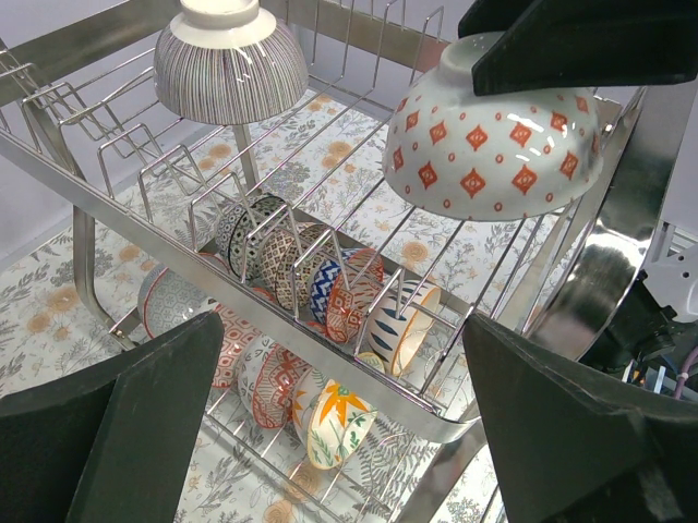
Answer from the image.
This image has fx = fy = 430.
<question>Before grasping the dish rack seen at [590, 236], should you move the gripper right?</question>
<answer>yes</answer>
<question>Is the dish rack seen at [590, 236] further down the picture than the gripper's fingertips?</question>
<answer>no</answer>
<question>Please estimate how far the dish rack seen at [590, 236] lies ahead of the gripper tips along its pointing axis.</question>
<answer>0.020 meters</answer>
